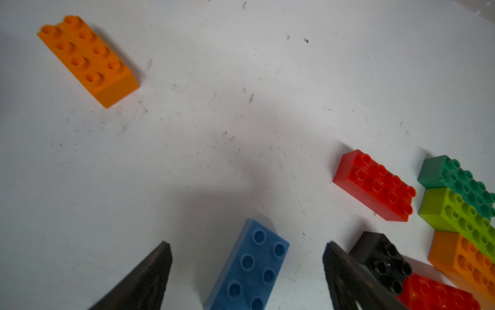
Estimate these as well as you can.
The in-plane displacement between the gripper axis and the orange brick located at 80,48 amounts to 12.4 centimetres left and 9.3 centimetres up.
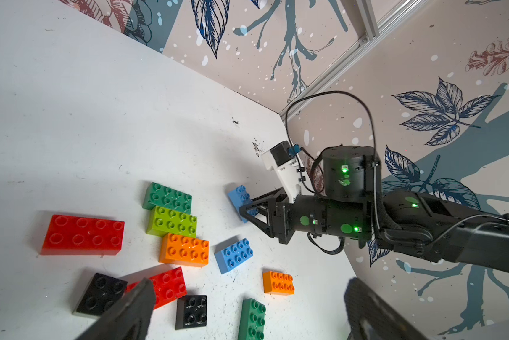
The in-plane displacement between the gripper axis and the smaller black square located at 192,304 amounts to 6.9 centimetres left and 15.3 centimetres down.
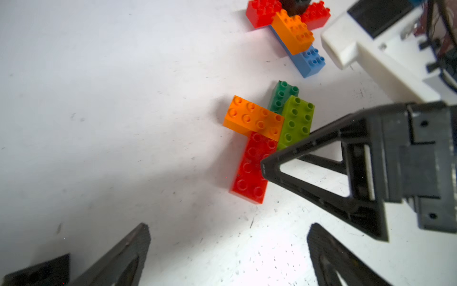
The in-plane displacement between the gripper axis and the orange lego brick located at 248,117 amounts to 2.3 centimetres right and 2.8 centimetres up.
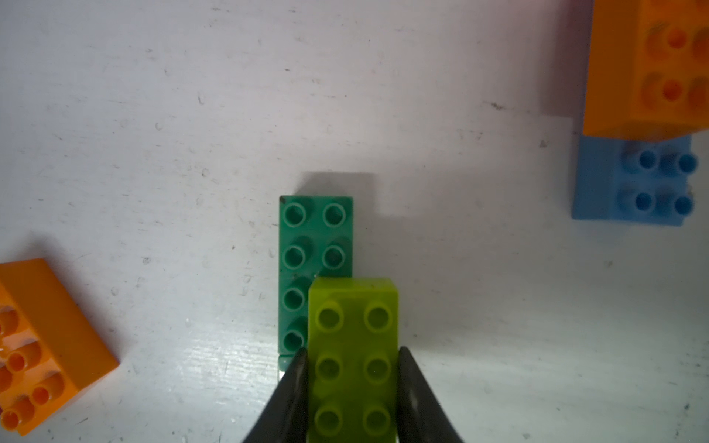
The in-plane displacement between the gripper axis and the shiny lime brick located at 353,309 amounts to 0.0 centimetres left and 2.4 centimetres up.
